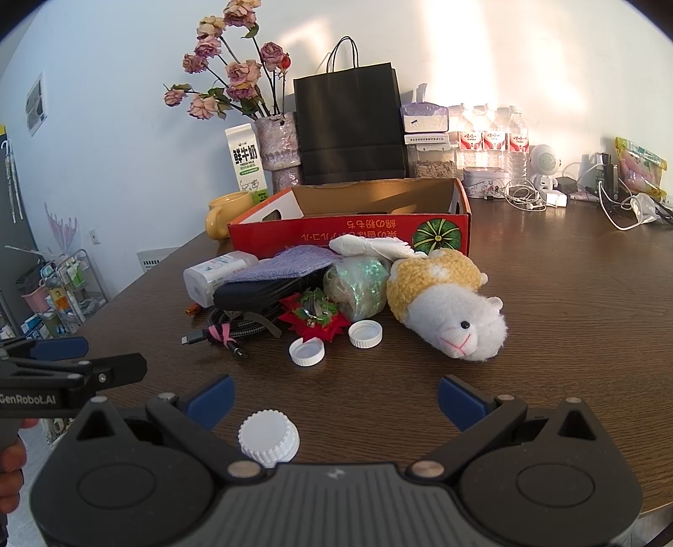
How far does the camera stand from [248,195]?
0.60 m

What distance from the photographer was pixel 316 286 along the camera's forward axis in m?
0.31

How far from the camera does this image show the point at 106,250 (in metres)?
1.33

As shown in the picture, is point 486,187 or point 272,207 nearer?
point 272,207

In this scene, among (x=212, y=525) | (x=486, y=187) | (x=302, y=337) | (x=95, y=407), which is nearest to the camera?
(x=212, y=525)

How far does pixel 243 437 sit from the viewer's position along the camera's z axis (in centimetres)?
18.9

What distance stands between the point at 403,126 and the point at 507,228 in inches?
13.43

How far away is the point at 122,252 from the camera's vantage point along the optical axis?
129.7cm

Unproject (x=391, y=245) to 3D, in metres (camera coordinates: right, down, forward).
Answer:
(0.049, -0.053, 0.279)

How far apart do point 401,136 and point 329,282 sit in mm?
518

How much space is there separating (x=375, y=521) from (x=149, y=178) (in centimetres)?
135.5

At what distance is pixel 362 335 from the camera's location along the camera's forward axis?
0.28 meters

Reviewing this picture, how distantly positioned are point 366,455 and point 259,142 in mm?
781

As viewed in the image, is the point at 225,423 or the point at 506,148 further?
the point at 506,148

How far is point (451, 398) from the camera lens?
0.383 ft

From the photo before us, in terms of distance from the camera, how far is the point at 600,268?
0.32 m

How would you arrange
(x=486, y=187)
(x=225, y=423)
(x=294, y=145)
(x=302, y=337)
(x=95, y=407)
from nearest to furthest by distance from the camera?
1. (x=95, y=407)
2. (x=225, y=423)
3. (x=302, y=337)
4. (x=486, y=187)
5. (x=294, y=145)

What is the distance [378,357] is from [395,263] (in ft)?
0.28

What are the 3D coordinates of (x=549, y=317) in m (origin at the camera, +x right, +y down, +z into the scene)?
(0.215, 0.013, 0.265)

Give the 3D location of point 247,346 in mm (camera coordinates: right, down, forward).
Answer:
(-88, 42, 298)

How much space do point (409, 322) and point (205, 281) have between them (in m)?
0.23

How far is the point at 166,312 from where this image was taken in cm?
38.5
